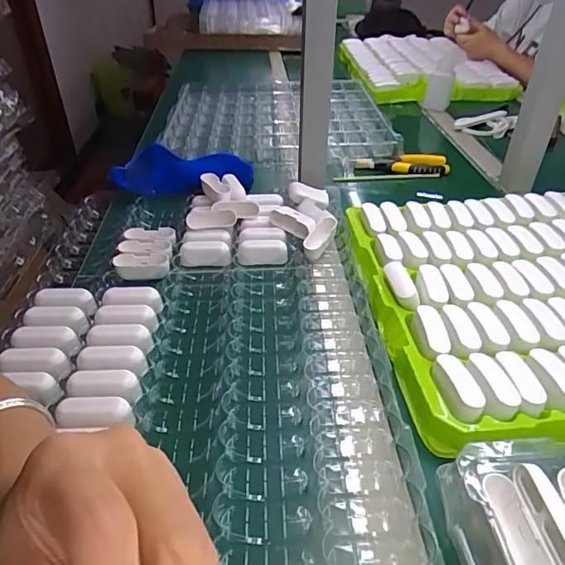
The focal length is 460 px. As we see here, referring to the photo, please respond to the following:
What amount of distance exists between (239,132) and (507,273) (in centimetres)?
62.9

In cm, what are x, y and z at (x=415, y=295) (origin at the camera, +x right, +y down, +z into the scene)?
(14.3, 1.4, 49.8)

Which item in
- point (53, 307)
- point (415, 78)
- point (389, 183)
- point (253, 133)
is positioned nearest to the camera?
point (53, 307)

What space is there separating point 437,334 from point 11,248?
0.985 metres

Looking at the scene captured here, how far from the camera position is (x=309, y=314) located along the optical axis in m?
0.524

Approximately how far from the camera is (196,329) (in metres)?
0.507

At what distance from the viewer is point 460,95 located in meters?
1.126

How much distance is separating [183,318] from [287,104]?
0.782 m

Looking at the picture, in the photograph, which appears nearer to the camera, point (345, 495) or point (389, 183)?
point (345, 495)

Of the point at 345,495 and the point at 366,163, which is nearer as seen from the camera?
the point at 345,495

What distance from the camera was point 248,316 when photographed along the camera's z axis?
0.521m

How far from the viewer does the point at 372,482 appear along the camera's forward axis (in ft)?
1.215

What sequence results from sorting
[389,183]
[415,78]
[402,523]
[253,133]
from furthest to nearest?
1. [415,78]
2. [253,133]
3. [389,183]
4. [402,523]

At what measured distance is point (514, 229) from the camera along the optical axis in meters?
0.619

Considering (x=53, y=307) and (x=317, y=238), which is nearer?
(x=53, y=307)

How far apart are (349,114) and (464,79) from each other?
1.092 feet

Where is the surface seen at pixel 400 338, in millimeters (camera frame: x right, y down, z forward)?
(123, 58, 484)

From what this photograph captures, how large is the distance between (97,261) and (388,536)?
1.505 feet

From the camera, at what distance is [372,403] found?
430mm

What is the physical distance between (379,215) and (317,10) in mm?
270

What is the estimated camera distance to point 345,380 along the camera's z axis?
452mm

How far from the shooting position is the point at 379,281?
54.3cm

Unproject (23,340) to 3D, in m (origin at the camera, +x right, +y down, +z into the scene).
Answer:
(-0.256, 0.058, 0.459)
